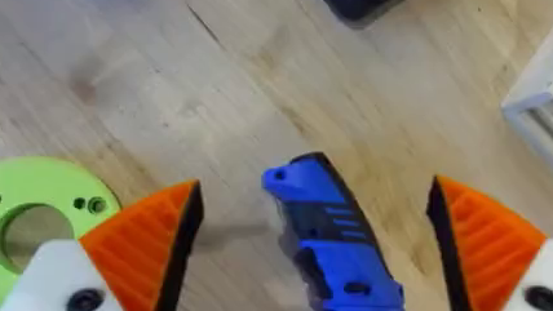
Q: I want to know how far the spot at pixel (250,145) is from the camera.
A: 0.316 metres
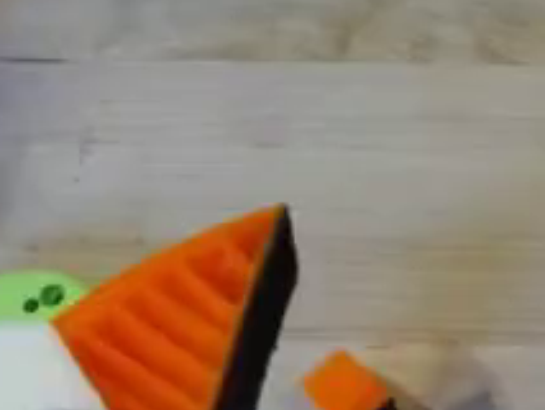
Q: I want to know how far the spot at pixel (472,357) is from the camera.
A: 0.385 metres
